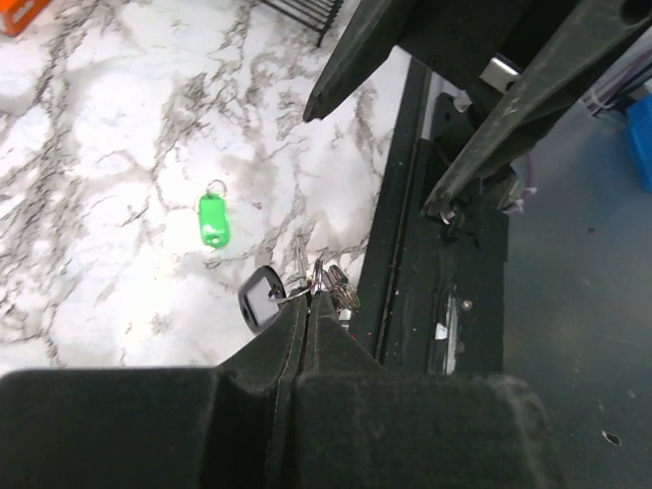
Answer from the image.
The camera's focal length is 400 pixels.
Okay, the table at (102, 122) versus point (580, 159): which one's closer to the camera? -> table at (102, 122)
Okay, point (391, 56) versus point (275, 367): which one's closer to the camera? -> point (275, 367)
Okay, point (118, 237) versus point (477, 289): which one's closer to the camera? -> point (118, 237)
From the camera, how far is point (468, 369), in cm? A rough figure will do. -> 36
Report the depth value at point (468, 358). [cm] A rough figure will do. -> 37
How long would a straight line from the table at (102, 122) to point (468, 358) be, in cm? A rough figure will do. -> 38
